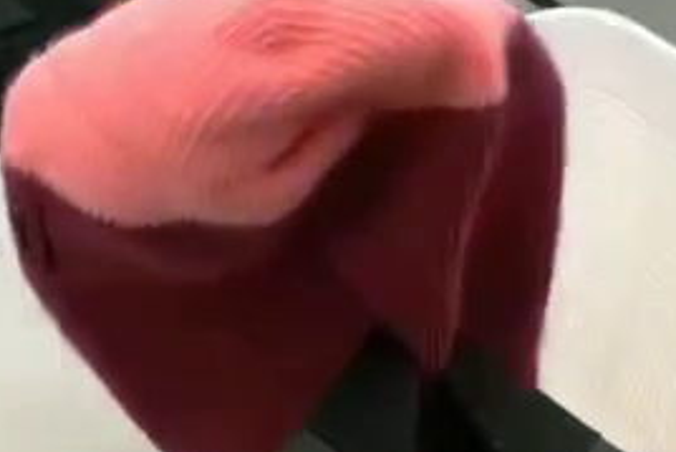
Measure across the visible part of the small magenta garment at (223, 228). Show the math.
Physical span ≈ 7.4 cm
Edge pixels: (38, 296), (562, 105)
Apparent span = √((562 − 38)² + (296 − 105)²) = 558 px
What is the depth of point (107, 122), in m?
0.094
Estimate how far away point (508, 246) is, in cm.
10.5
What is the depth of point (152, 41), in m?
0.092
